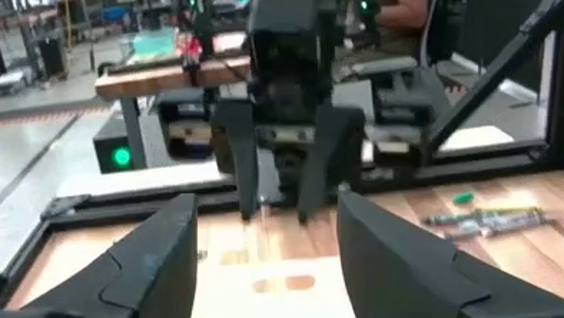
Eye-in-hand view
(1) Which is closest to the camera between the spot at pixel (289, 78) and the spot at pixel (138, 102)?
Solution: The spot at pixel (289, 78)
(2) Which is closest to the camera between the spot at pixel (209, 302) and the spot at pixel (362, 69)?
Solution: The spot at pixel (209, 302)
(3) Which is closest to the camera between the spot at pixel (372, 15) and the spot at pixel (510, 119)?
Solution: The spot at pixel (372, 15)
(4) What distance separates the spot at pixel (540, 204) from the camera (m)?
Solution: About 0.62 m
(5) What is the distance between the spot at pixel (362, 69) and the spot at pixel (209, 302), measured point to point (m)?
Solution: About 1.54 m
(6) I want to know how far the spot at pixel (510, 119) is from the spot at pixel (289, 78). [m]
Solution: About 2.96 m
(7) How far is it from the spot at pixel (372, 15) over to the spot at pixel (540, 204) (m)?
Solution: About 1.32 m
